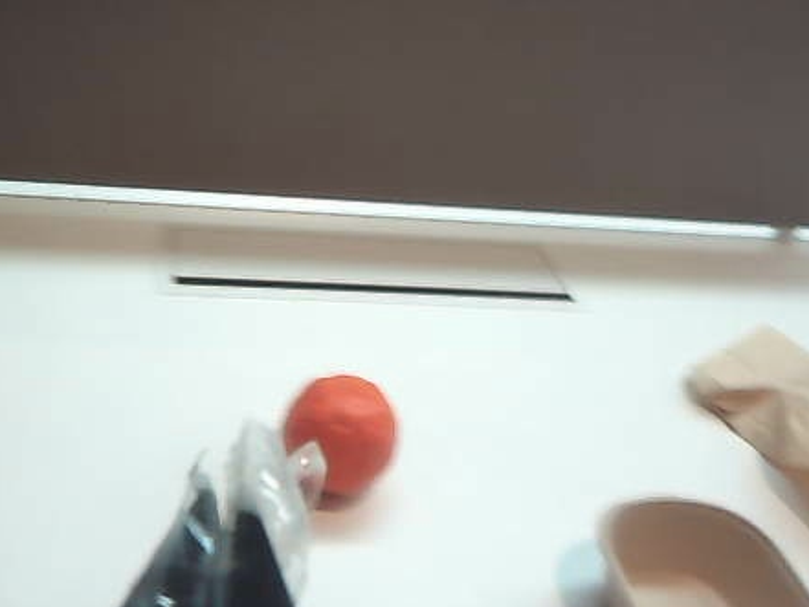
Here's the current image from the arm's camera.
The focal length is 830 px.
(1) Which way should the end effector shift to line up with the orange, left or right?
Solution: The orange? right.
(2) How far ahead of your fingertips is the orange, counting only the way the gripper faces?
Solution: Close to 31.0 cm.
